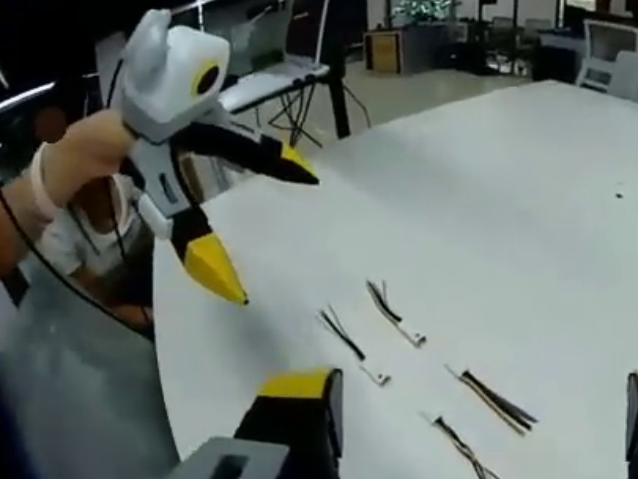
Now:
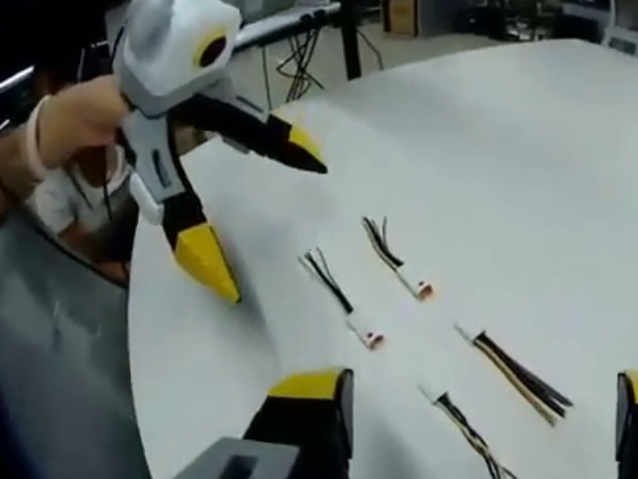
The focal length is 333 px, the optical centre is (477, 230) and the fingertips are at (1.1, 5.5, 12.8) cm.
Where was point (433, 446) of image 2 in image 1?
[432, 458]
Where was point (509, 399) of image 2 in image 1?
[490, 419]
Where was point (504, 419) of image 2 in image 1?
[487, 434]
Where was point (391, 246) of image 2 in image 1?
[391, 305]
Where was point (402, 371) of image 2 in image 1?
[407, 402]
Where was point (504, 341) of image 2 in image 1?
[484, 376]
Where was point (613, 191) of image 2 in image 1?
[582, 239]
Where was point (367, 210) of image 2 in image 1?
[368, 273]
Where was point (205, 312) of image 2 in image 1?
[230, 346]
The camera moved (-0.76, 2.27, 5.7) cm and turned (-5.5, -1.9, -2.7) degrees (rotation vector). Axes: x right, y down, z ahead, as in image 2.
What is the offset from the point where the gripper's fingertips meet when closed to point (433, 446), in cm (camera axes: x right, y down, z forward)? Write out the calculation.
In image 1: (432, 458)
Lens distortion: too large to triangulate
Depth by eye ≈ 14.2 cm
Right of the camera ≈ -2.2 cm
Down from the camera ≈ 11.0 cm
From the fingertips = (right, down, depth) - fingertips = (-2.2, 11.0, 14.2) - (1.1, 5.5, 12.8) = (-3.3, 5.5, 1.4) cm
If I closed now, would that point be between the fingertips? no
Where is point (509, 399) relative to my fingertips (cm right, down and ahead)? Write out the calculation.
In image 1: (490, 419)
Lens distortion: too large to triangulate
Depth by eye ≈ 16.3 cm
Right of the camera ≈ 1.7 cm
Down from the camera ≈ 9.1 cm
From the fingertips = (right, down, depth) - fingertips = (1.7, 9.1, 16.3) - (1.1, 5.5, 12.8) = (0.6, 3.6, 3.5) cm
If I closed now, would that point be between the fingertips? no
